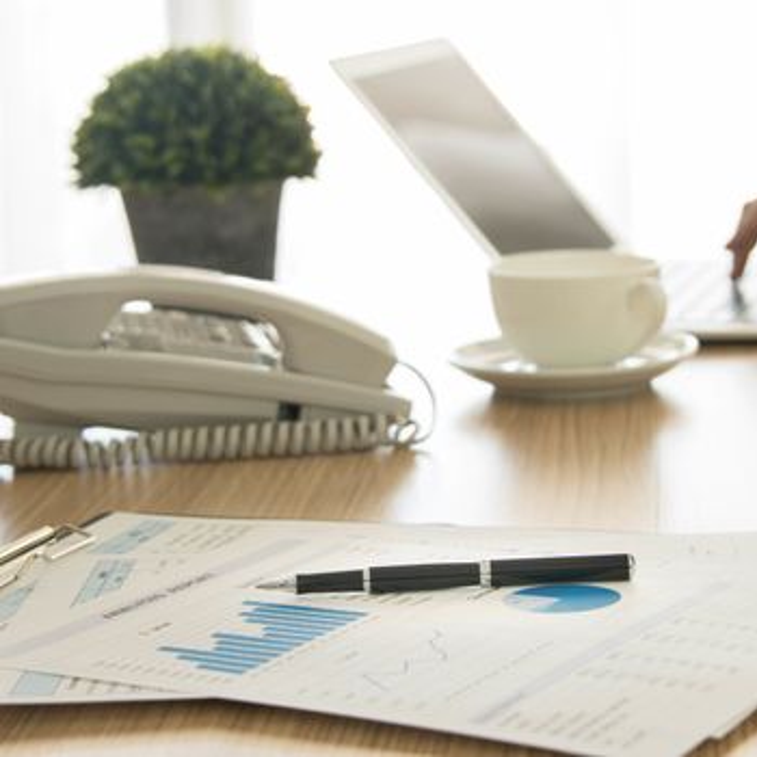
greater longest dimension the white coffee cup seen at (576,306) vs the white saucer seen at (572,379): white saucer
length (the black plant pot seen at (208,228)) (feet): 0.3
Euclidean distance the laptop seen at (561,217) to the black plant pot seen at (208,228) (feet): 0.8
